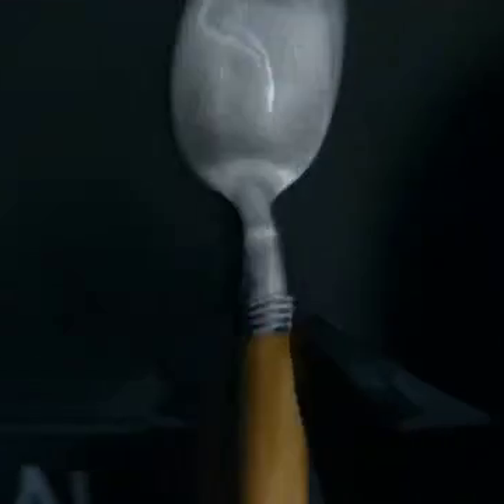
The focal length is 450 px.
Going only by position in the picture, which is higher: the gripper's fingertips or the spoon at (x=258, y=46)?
The spoon at (x=258, y=46).
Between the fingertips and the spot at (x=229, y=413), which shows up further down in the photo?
The spot at (x=229, y=413).
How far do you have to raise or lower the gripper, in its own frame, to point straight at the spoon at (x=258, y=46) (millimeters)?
Up by 66 millimetres.
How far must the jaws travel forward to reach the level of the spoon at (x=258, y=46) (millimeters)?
Around 29 millimetres.
